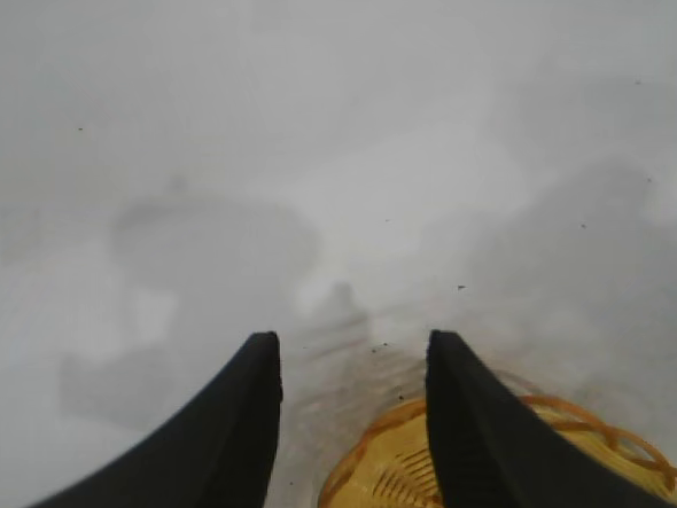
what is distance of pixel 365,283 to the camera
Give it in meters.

0.249 meters

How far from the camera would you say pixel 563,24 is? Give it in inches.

10.3 inches

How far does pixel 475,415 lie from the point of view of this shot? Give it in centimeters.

8.8 centimeters

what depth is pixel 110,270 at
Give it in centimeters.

24.2 centimeters

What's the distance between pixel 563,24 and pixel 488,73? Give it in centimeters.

4.2 centimeters

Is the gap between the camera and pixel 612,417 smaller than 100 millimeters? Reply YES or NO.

NO

